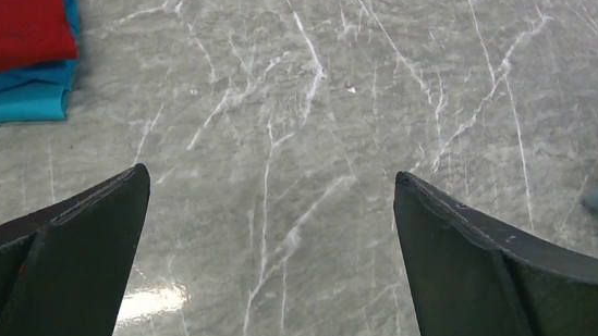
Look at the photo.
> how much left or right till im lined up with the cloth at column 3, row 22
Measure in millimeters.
Approximately 229 millimeters left.
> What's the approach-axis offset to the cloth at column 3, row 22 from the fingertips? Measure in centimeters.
Roughly 20 centimeters.
